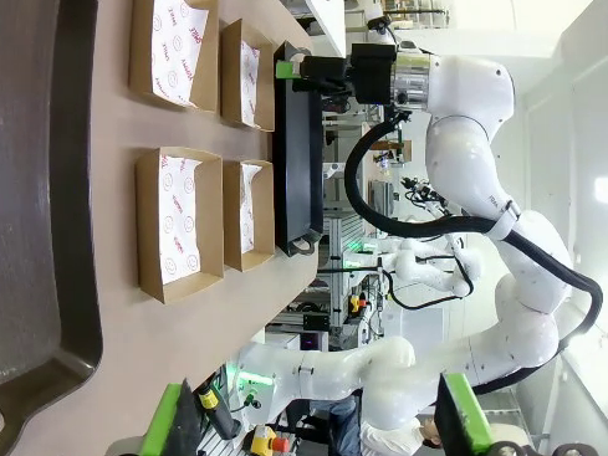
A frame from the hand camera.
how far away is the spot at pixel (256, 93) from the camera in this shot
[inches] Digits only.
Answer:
27.3
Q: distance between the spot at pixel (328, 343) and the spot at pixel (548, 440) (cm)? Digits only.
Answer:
283.6
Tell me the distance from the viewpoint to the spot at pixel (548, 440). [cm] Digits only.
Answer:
369.1
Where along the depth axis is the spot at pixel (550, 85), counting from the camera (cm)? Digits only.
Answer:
388.1
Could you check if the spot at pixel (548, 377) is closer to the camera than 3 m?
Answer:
No.
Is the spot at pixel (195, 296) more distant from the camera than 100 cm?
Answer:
No.
